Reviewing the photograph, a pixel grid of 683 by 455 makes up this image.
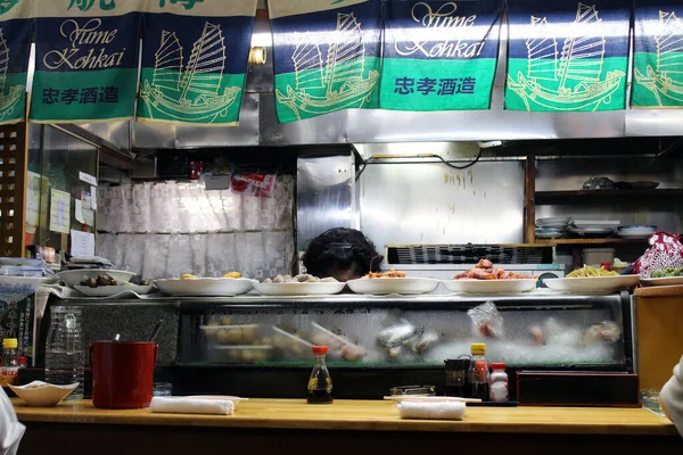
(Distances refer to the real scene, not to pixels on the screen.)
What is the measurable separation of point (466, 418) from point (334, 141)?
442 cm

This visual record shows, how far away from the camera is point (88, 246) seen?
6.43m

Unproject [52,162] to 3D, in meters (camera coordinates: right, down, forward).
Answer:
(-2.31, -0.52, 5.82)

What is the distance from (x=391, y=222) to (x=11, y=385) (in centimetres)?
464

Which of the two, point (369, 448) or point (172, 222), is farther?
point (172, 222)

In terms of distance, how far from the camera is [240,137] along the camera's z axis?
23.2 ft

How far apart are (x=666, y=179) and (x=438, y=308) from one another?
511 cm

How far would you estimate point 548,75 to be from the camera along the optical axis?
411 centimetres

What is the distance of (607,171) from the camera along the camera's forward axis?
7.67m

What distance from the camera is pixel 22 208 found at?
17.2ft

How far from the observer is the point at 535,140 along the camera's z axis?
7.18m

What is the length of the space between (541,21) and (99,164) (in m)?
5.01

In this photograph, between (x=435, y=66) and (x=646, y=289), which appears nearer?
(x=646, y=289)

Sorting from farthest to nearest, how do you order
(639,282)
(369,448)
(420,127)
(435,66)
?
(420,127)
(435,66)
(639,282)
(369,448)

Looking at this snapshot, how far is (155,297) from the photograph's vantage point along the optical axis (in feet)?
12.2

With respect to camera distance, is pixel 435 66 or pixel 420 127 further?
pixel 420 127

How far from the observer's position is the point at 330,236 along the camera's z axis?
19.8 feet

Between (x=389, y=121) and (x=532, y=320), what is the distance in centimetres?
370

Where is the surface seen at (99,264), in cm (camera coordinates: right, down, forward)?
(-148, 23, 446)

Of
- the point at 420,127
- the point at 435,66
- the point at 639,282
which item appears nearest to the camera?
the point at 639,282

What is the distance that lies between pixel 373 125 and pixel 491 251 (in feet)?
5.27

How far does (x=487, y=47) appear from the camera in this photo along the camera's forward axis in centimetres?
420

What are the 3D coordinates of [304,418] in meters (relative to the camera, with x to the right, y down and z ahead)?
(-0.14, 0.73, 2.77)
